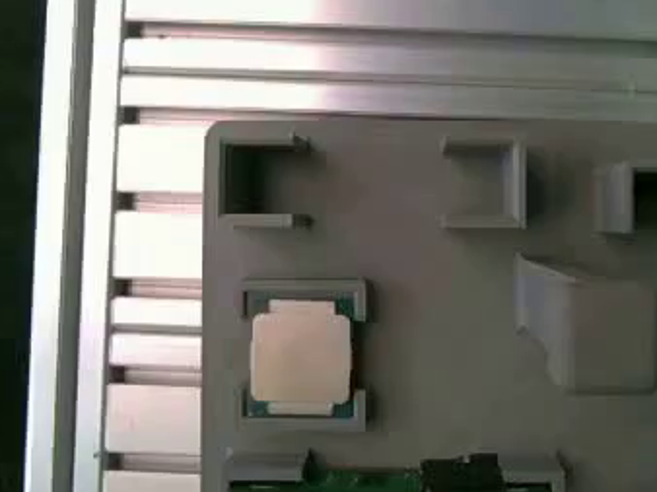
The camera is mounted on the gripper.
Give the depth of the spot at pixel 648,475 relative to the camera.
a) 34.0 centimetres
b) 70.0 centimetres
Answer: a) 34.0 centimetres
How far from the camera would you say the thin green memory stick seen at 364,481 is?
a) 34.4 centimetres
b) 121.3 centimetres
c) 18.3 centimetres
d) 64.6 centimetres
Answer: a) 34.4 centimetres
If you stretched a string from the spot at pixel 51,191 straight to the cpu seen at 300,354, how long would it be?
a) 14.0 centimetres
b) 23.8 centimetres
c) 40.6 centimetres
d) 8.2 centimetres
Answer: a) 14.0 centimetres
